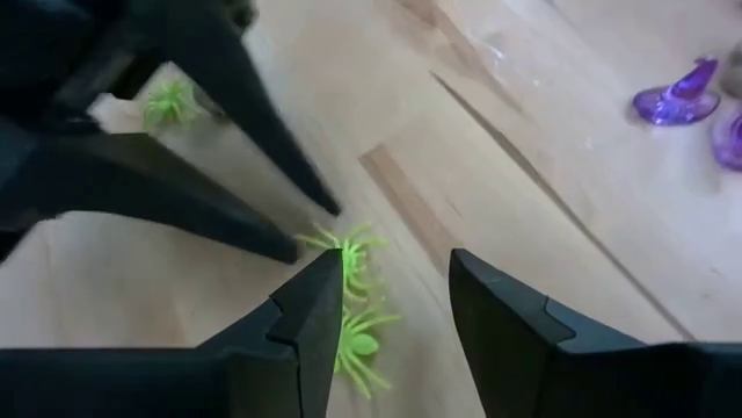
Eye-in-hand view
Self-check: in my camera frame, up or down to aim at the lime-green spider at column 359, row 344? down
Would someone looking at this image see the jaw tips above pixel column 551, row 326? yes
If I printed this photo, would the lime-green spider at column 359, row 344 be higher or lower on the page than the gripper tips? lower
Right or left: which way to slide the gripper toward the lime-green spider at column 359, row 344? left
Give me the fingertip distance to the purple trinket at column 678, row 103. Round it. 4 in
